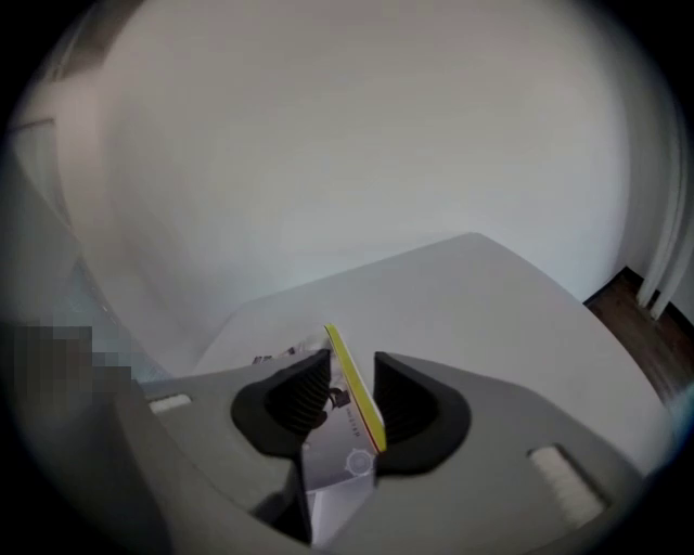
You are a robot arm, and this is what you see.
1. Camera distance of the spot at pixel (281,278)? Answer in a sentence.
The spot at pixel (281,278) appears at a camera distance of 50.6 cm.
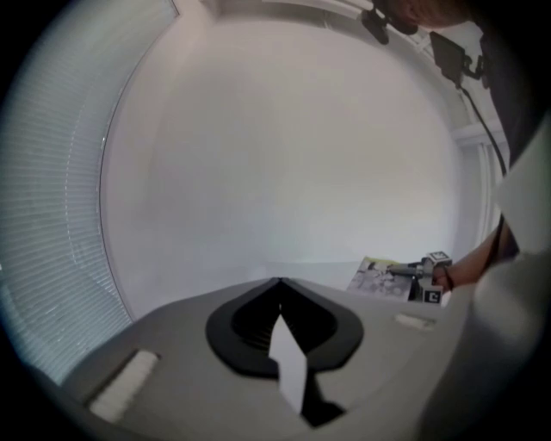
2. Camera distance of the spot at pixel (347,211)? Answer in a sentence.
The spot at pixel (347,211) appears at a camera distance of 53.2 cm.
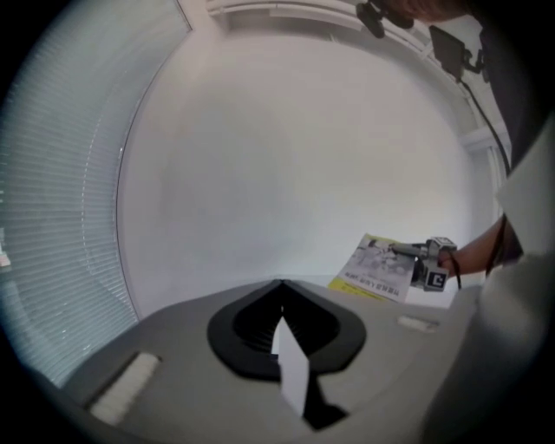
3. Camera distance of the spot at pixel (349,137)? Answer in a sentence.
The spot at pixel (349,137) appears at a camera distance of 63.6 cm.
